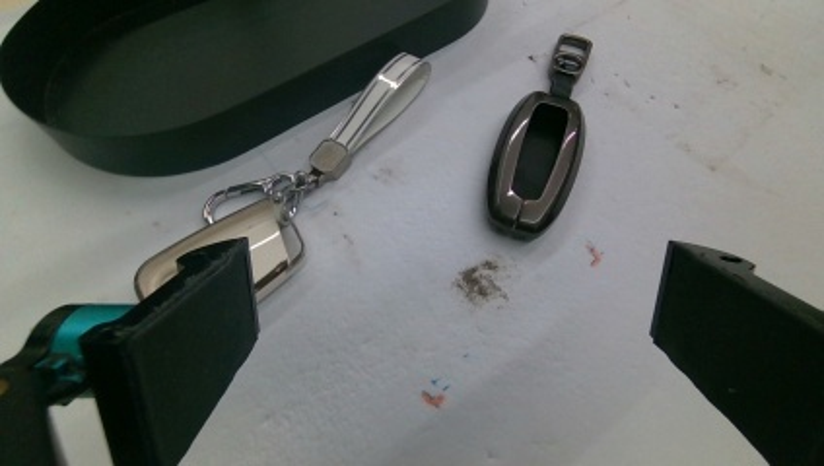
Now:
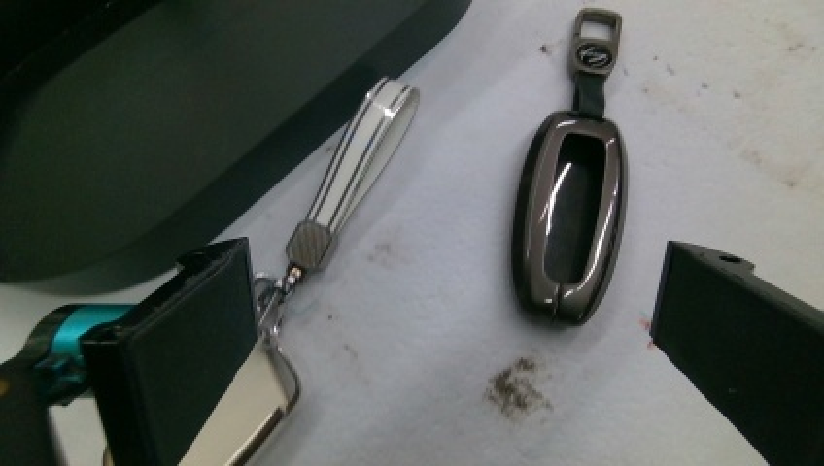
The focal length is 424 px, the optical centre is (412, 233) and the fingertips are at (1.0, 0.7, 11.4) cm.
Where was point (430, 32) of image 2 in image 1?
[445, 33]
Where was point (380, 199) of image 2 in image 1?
[389, 139]
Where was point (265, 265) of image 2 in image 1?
[289, 169]
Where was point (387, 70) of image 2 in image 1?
[408, 49]
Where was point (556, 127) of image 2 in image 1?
[532, 99]
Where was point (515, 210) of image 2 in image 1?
[493, 157]
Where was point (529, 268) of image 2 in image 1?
[499, 193]
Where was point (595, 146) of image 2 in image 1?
[560, 114]
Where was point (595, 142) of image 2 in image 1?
[561, 111]
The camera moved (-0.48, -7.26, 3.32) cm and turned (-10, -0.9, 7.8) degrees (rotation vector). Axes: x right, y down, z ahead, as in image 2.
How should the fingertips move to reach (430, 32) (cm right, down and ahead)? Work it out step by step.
In image 1: (445, 33)
Lens distortion: small
Without the rotation = (445, 33) rotated by (10, 0.9, -7.8) degrees = (420, -70)
Parallax in y = -70 - 32 = -102 px
Pixels from centre = -70 - 233 = -303 px
Depth = (focal length * move down - pixels from centre * move ahead) / parallax = (424 * (-7.26) - (-303) * 3.32) / (-102) = (-3078.24 - (-1005.96)) / (-102) = -2072.28 / (-102) = 20.3 cm
Right of the camera = (x - centre x) * depth / focal length = (430 - 412) * 20.3 / 424 = 0.9 cm
Down from the camera = (y - centre y) * depth / focal length = (32 - 233) * 20.3 / 424 = -9.6 cm
From the fingertips = (right, down, depth) - fingertips = (0.9, -9.6, 20.3) - (1.0, 0.7, 11.4) = (-0.1, -10.3, 8.9) cm
Would the fingertips close on that exact spot? no
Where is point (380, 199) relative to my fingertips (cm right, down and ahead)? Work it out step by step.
In image 1: (389, 139)
Lens distortion: small
Without the rotation = (389, 139) rotated by (10, 0.9, -7.8) degrees = (376, 62)
Parallax in y = 62 - 199 = -137 px
Pixels from centre = 62 - 233 = -171 px
Depth = (focal length * move down - pixels from centre * move ahead) / parallax = (424 * (-7.26) - (-171) * 3.32) / (-137) = (-3078.24 - (-567.72)) / (-137) = -2510.52 / (-137) = 18.3 cm
Right of the camera = (x - centre x) * depth / focal length = (380 - 412) * 18.3 / 424 = -1.4 cm
Down from the camera = (y - centre y) * depth / focal length = (199 - 233) * 18.3 / 424 = -1.5 cm
From the fingertips = (right, down, depth) - fingertips = (-1.4, -1.5, 18.3) - (1.0, 0.7, 11.4) = (-2.4, -2.2, 6.9) cm
Would the fingertips close on that exact spot? no
